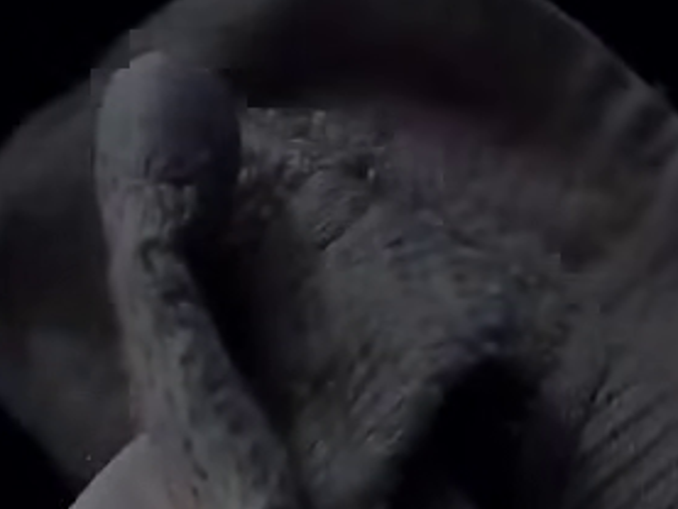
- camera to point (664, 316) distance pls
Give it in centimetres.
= 17.0
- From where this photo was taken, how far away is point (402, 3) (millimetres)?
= 178
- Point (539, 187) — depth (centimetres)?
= 17.8
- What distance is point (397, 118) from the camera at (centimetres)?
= 18.0
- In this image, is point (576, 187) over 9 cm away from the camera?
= yes
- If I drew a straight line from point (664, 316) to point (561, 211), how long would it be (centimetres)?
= 2.0
